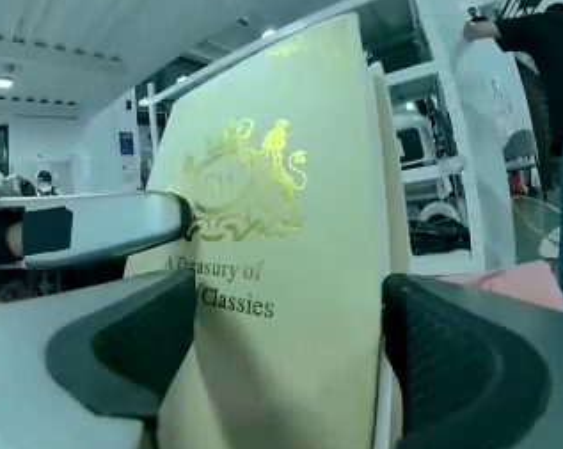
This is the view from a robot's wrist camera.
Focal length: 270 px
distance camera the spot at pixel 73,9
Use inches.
I'd estimate 59.6 in.

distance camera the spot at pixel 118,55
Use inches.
I'd estimate 100.2 in.

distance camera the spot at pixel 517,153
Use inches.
I'd estimate 80.7 in.

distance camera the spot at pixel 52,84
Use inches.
I'd estimate 108.8 in.

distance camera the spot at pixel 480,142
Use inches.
I'd estimate 45.1 in.

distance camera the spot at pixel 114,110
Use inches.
I'd estimate 172.4 in.

